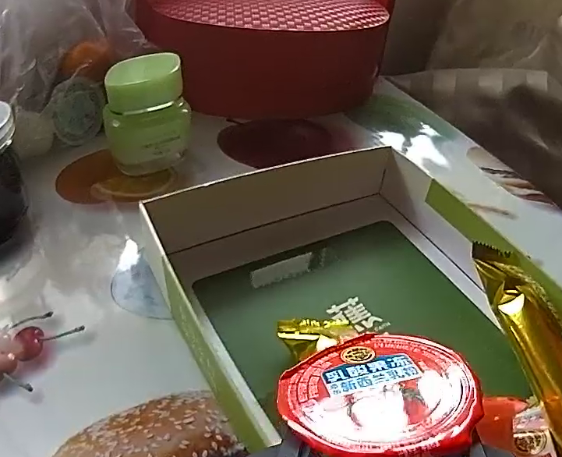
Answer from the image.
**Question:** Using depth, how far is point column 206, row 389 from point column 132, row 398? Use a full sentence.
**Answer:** The 3D distance between point column 206, row 389 and point column 132, row 398 comes to 32 millimeters.

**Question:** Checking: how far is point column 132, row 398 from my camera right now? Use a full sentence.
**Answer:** Point column 132, row 398 sits 179 millimeters from the camera.

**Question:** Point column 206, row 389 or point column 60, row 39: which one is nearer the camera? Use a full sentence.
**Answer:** For point column 206, row 389 versus point column 60, row 39, closer to the camera is point column 206, row 389.

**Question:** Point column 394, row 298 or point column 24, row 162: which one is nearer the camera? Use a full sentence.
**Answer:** When point column 394, row 298 and point column 24, row 162 are compared by distance to the camera, the closer is point column 394, row 298.

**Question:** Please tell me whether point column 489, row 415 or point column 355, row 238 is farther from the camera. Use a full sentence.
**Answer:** Between point column 355, row 238 and point column 489, row 415, the one that lies farther from the camera is point column 355, row 238.

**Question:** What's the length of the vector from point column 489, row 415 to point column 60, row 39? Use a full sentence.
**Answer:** A straight line from point column 489, row 415 to point column 60, row 39 would be 347 millimeters long.

